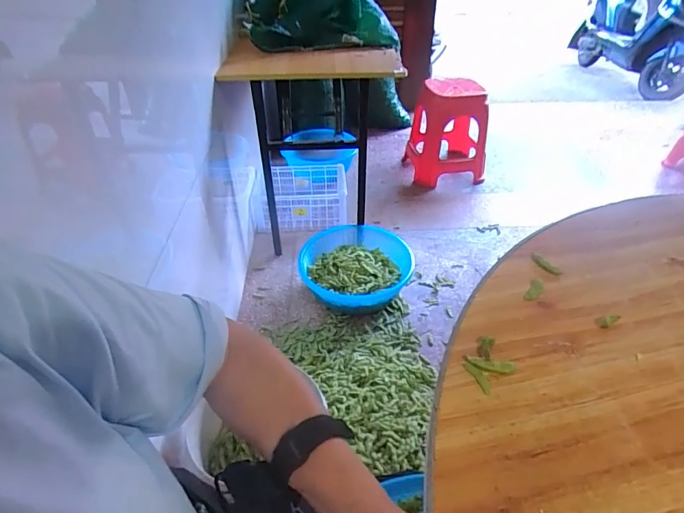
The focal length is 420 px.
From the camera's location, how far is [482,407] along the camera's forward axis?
0.43 meters

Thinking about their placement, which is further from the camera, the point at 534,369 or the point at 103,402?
the point at 534,369

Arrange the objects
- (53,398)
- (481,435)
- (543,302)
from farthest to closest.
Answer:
(543,302), (481,435), (53,398)

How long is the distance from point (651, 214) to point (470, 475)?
1.866 ft

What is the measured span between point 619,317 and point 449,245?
137.4 cm

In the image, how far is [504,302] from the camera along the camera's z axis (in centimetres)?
54.0

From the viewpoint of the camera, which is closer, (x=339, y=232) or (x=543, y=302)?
(x=543, y=302)

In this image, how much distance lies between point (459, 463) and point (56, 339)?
13.25 inches

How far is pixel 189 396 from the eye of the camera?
33.1 centimetres

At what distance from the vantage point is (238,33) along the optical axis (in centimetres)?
159.1

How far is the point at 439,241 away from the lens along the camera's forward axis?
190.8 cm

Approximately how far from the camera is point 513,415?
1.381ft

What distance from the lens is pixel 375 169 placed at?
2.43 meters

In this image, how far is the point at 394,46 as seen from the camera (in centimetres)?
150.7

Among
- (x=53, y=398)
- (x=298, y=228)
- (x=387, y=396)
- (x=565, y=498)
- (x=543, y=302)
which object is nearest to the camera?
(x=53, y=398)

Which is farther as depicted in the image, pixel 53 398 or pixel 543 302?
pixel 543 302

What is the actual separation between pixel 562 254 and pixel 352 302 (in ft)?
2.87

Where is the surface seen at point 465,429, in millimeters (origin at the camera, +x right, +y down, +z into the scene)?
(120, 168, 411)

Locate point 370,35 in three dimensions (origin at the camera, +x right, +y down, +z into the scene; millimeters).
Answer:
(103, -794, 1523)

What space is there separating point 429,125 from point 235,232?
4.220 feet

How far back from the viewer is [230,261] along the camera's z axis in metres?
1.89

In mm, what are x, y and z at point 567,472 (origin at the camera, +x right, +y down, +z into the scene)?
(202, 193, 379)

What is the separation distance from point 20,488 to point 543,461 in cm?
39.1
